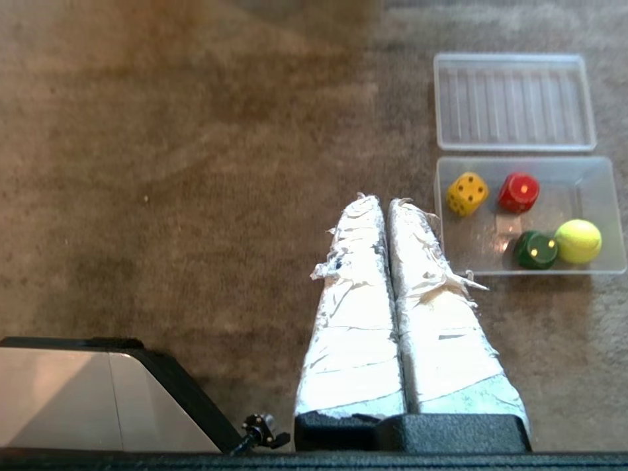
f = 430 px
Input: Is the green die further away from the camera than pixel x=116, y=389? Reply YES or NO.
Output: YES
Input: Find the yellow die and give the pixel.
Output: x=467, y=194
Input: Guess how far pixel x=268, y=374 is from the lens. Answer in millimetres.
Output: Depth: 664 mm.
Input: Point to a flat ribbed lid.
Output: x=513, y=101
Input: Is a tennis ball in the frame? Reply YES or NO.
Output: YES
